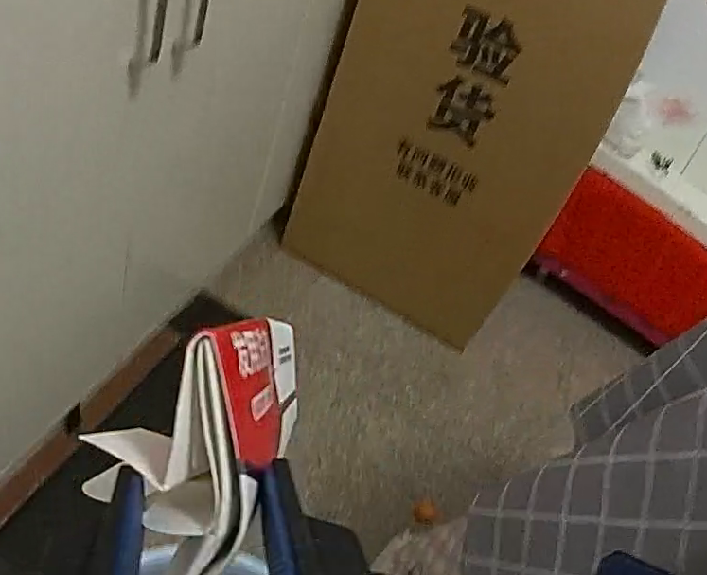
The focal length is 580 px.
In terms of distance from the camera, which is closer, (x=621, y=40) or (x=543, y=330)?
(x=621, y=40)

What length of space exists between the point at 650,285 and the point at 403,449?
79.9 cm

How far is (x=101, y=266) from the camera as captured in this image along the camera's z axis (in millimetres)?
589

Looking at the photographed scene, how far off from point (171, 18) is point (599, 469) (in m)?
0.501

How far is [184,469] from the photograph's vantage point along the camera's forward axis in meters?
0.113

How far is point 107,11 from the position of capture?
1.278ft

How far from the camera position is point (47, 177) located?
0.426 meters

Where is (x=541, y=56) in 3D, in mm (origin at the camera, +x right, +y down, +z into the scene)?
(308, -351, 824)

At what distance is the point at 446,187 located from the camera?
1003 mm

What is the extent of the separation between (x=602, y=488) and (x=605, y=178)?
1.068m

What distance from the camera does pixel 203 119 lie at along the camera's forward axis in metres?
0.647

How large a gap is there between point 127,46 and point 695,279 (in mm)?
1315

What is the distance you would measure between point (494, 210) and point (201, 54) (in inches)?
23.69

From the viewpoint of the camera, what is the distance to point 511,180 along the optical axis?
960 mm

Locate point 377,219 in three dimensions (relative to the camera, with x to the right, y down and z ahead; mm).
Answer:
(46, -126, 1084)

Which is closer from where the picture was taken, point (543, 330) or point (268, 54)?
point (268, 54)

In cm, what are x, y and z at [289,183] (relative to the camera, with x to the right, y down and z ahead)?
(-12.0, -20.2, 111.6)

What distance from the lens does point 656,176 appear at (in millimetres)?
1297

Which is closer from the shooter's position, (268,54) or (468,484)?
(268,54)

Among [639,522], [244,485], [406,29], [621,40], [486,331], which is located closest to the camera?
[244,485]

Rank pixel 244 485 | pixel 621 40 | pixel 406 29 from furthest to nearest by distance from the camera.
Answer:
pixel 406 29
pixel 621 40
pixel 244 485

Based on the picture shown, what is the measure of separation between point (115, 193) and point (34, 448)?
1.219 feet

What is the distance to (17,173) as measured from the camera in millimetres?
385
